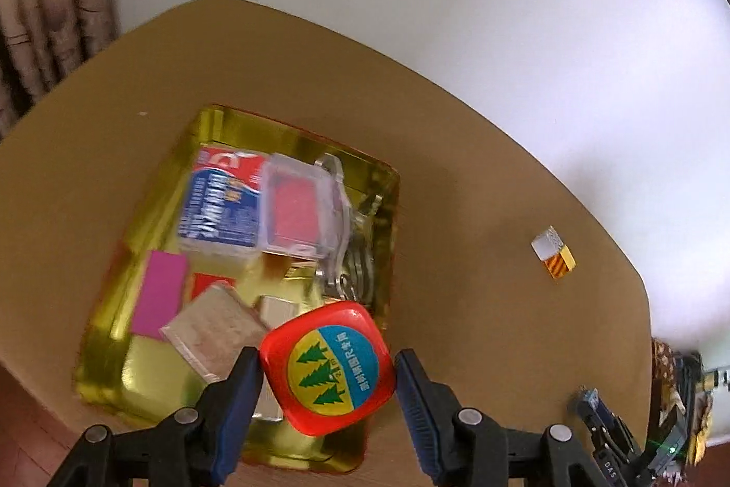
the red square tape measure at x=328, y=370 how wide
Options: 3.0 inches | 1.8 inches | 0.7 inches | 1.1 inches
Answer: 1.8 inches
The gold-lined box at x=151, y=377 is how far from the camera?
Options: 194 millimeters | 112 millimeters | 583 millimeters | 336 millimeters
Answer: 194 millimeters
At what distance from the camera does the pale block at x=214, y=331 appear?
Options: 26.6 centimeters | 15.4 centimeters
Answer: 15.4 centimeters
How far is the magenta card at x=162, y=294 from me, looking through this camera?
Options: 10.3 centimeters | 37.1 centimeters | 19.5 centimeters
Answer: 19.5 centimeters
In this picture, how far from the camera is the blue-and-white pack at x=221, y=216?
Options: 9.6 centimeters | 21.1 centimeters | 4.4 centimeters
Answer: 21.1 centimeters
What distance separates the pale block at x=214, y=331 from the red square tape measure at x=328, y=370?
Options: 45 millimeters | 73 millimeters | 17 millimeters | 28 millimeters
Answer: 73 millimeters
